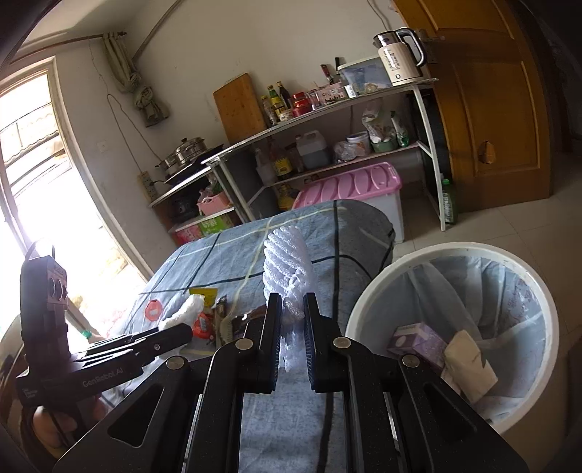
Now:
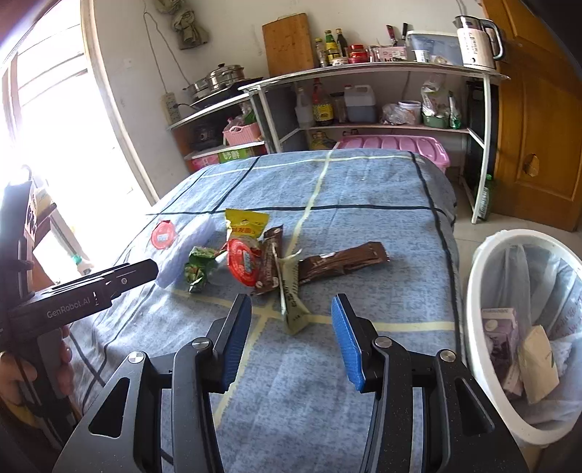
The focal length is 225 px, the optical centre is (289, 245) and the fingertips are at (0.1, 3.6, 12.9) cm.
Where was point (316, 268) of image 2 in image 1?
[243, 322]
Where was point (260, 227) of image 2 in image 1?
[212, 299]
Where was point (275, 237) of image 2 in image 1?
[222, 304]
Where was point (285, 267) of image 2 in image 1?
[222, 325]
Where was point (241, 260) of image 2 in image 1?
[198, 323]
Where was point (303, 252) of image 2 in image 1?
[238, 312]
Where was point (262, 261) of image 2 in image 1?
[214, 321]
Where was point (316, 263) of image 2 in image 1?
[243, 319]
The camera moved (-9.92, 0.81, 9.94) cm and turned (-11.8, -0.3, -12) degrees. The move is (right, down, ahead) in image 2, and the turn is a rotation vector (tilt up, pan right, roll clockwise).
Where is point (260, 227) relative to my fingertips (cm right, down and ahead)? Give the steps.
Match in image 1: (212, 299)
Lens distortion: too large to triangulate
Depth by eye ≈ 25.6 cm
Right of the camera = (x - centre x) · depth / focal length = (260 - 289) · 25.6 / 225 = -3.3 cm
Down from the camera = (y - centre y) · depth / focal length = (227 - 245) · 25.6 / 225 = -2.0 cm
Offset = (right, down, depth) - fingertips = (-3.3, -2.0, 25.6) - (0.1, 3.6, 12.9) = (-3.4, -5.6, 12.7) cm
Between the fingers? no
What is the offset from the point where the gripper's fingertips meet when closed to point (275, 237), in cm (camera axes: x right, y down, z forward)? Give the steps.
Match in image 1: (222, 304)
Lens distortion: too large to triangulate
Depth by eye ≈ 24.7 cm
Right of the camera = (x - centre x) · depth / focal length = (275 - 289) · 24.7 / 225 = -1.5 cm
Down from the camera = (y - centre y) · depth / focal length = (237 - 245) · 24.7 / 225 = -0.9 cm
Offset = (right, down, depth) - fingertips = (-1.5, -0.9, 24.7) - (0.1, 3.6, 12.9) = (-1.6, -4.5, 11.8) cm
Between the fingers? no
